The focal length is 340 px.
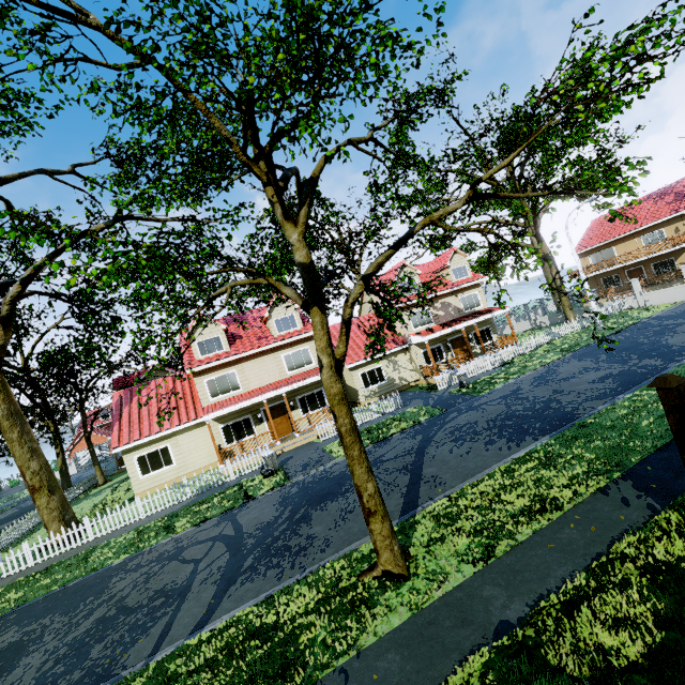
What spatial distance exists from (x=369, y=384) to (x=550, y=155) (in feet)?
62.3

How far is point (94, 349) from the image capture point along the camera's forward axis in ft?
77.4

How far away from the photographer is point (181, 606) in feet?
27.4

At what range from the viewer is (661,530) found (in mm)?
5387

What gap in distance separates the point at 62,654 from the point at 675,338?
2523cm

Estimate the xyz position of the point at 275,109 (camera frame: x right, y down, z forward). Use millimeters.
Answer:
(-1007, -3505, 5156)

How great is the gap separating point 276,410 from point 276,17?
20052mm

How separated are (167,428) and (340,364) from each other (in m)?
18.1

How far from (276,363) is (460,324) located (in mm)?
13496

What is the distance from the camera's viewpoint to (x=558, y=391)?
14.7 meters

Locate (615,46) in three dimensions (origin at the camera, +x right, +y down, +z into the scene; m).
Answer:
(4.11, -4.45, 5.15)

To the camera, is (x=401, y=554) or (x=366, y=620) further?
(x=401, y=554)

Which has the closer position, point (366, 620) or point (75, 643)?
point (366, 620)

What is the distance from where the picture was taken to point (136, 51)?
6297 millimetres

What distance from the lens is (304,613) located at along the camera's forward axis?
21.6ft

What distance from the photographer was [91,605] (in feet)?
32.5

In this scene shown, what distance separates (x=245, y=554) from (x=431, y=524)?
5466mm

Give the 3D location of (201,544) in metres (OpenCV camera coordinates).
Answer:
(-4.73, 6.78, 11.52)

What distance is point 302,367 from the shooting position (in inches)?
910

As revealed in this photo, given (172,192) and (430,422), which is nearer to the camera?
(172,192)

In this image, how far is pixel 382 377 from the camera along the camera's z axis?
84.8 ft

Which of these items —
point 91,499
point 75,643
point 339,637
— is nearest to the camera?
point 339,637

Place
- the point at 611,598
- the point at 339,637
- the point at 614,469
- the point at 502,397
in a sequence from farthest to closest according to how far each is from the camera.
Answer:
the point at 502,397 > the point at 614,469 > the point at 339,637 > the point at 611,598
